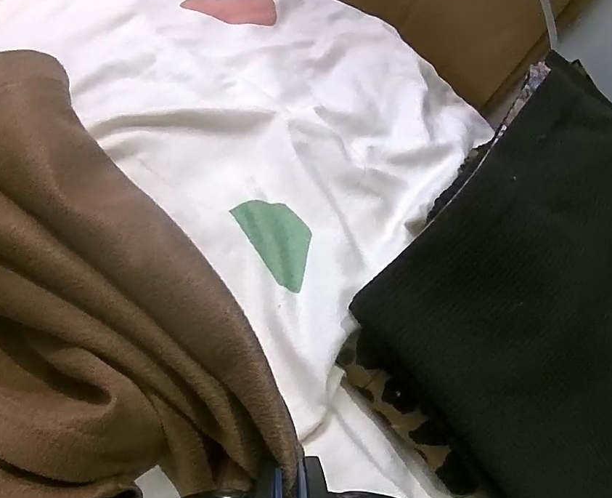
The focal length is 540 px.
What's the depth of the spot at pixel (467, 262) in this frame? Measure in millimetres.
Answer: 218 mm
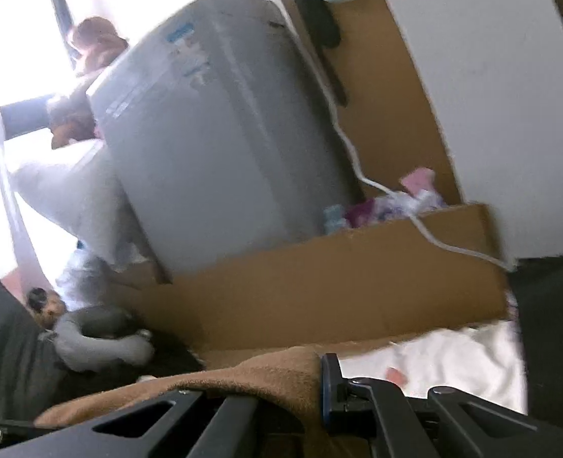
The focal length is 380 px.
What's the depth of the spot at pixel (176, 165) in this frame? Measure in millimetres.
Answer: 813 mm
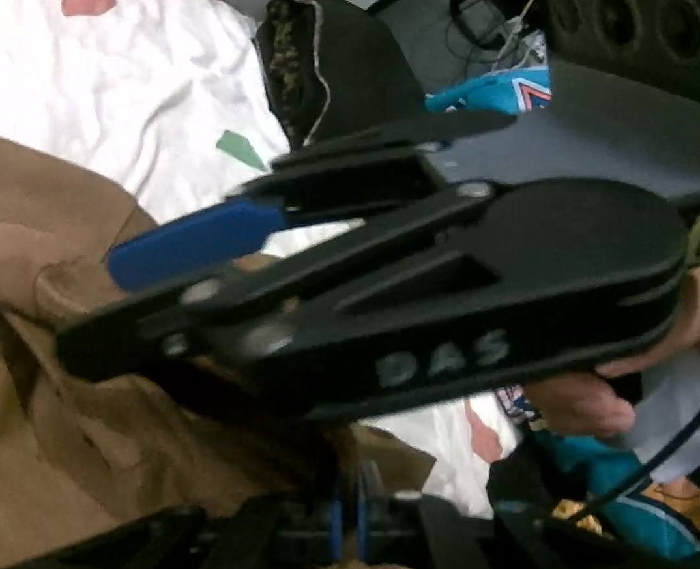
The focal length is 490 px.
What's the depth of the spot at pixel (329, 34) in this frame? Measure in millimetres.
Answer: 455 mm
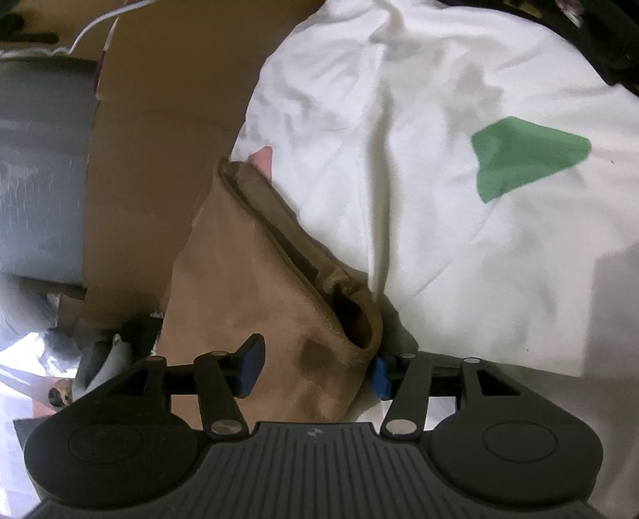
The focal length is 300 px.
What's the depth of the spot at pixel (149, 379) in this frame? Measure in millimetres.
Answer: 71 mm
